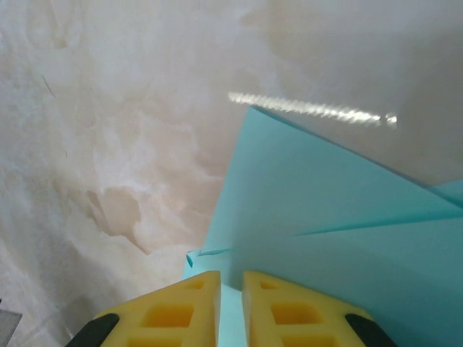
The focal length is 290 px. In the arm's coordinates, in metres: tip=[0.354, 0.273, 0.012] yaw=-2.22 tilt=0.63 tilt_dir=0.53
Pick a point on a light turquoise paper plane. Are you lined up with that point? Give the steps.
Light turquoise paper plane: pixel (293, 183)
Going straight down, the gripper lands at: (234, 283)
Offset right in the image ≈ 0.019 m
Offset up in the image ≈ 0.037 m
Image right, in the arm's axes = (cos(yaw), sin(yaw)) = (cos(-2.22), sin(-2.22)) = (-0.605, -0.797)
Image up, in the arm's axes = (-sin(yaw), cos(yaw)) = (0.797, -0.605)
Move = offset right × image right + offset up × image up = 0.019 × (-0.605, -0.797) + 0.037 × (0.797, -0.605) = (0.018, -0.038) m
New position = tip + move = (0.354, 0.273) + (0.018, -0.038) = (0.372, 0.235) m
Length of the move = √(0.018² + (-0.038)²) = 0.042 m
Lined up (within 0.02 m)? 0.042 ≥ 0.02, so no
